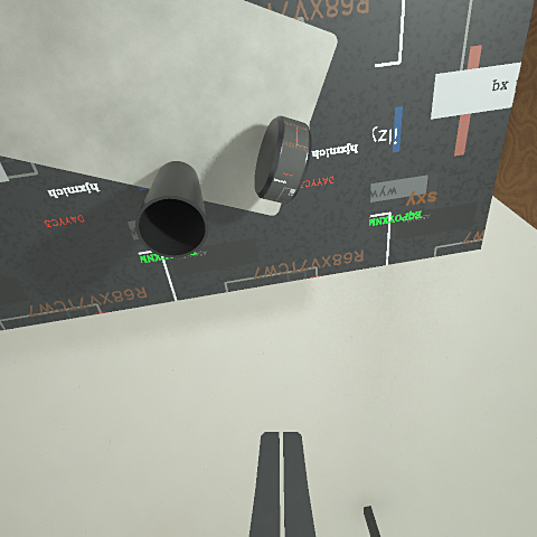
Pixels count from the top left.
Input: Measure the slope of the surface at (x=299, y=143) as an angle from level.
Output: 45 degrees
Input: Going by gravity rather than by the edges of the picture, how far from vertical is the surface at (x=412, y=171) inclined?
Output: 90 degrees
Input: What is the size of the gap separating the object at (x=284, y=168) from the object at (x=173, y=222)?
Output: 5.6 cm
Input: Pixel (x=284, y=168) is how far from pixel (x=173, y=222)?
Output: 13.5 cm
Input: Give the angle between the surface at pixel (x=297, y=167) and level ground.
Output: 14 degrees
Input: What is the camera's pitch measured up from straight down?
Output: 36 degrees
